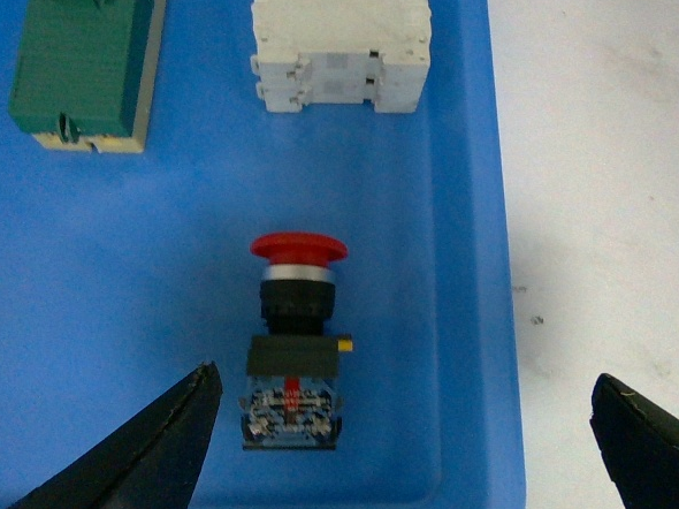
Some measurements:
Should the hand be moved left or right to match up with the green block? Left.
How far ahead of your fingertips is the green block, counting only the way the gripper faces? 11.8 cm.
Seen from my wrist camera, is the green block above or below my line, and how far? 4.8 cm up.
